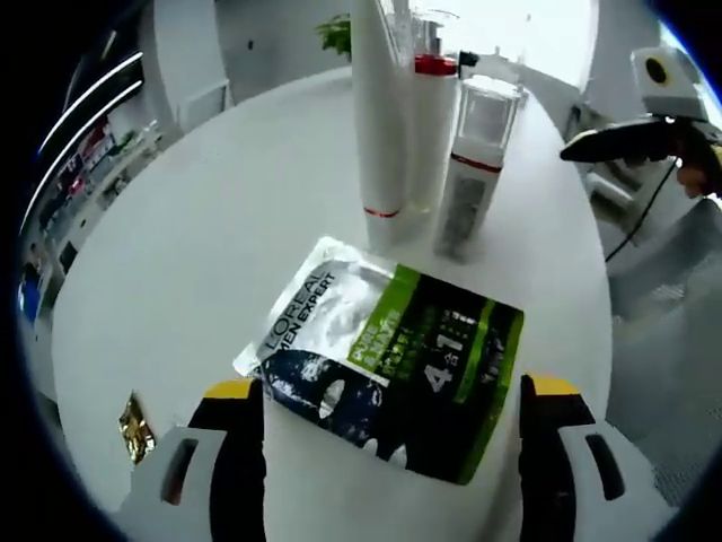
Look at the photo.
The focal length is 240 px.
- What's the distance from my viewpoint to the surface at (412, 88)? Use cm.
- 10.3cm
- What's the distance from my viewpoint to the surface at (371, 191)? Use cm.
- 13.9cm
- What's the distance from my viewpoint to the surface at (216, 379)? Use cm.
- 12.2cm
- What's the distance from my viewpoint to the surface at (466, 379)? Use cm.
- 12.2cm
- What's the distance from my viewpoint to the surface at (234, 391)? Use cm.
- 7.9cm
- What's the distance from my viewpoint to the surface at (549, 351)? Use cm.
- 13.1cm
